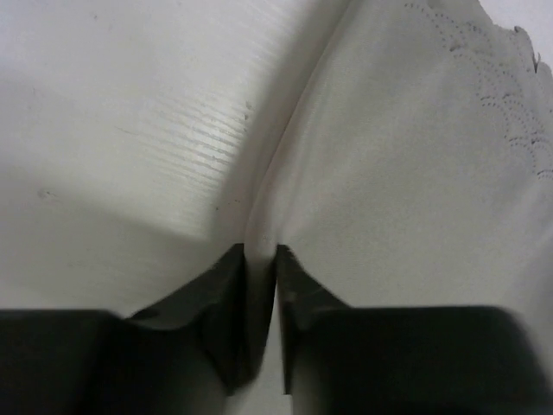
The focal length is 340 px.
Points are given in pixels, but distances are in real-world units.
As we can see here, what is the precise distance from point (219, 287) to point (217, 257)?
0.168ft

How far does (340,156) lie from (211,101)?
0.063 metres

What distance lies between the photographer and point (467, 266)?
209 mm

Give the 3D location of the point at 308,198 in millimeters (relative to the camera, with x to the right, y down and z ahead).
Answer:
(14, -6, 155)

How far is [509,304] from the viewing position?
23.1cm

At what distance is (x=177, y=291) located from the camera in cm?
9.0

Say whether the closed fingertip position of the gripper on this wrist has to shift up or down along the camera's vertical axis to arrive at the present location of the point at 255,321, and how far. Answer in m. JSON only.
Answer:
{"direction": "down", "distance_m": 0.031}

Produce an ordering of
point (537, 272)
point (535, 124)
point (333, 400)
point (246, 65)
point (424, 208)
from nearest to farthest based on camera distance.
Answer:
point (333, 400) < point (246, 65) < point (424, 208) < point (535, 124) < point (537, 272)

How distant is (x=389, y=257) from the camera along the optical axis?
18.1cm

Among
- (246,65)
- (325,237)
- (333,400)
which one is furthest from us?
(325,237)

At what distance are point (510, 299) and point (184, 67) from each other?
9.80 inches

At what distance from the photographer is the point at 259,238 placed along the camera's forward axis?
0.477ft

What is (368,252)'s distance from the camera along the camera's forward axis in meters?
0.175

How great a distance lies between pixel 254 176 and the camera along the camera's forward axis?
143 millimetres

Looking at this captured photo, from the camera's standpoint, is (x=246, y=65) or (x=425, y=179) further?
(x=425, y=179)

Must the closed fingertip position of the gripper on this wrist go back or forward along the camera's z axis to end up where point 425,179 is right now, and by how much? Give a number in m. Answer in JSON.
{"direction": "forward", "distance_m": 0.032}

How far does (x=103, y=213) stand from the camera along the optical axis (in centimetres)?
12.5

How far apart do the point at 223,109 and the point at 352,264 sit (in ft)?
0.323

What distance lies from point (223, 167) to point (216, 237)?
2.9 centimetres

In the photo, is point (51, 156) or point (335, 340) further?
point (51, 156)

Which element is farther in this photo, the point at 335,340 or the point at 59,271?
the point at 59,271

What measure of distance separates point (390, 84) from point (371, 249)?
0.082 meters

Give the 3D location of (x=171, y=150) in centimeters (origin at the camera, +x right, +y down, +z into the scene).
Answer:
(-4.1, -2.3, 12.8)

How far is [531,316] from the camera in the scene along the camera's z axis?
0.781ft

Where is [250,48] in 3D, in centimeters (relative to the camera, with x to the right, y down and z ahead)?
(-1.1, -6.5, 13.4)

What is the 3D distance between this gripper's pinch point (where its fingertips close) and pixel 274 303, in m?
0.026

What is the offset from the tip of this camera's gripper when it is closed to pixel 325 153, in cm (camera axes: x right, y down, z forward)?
(2.7, -4.3, 0.4)
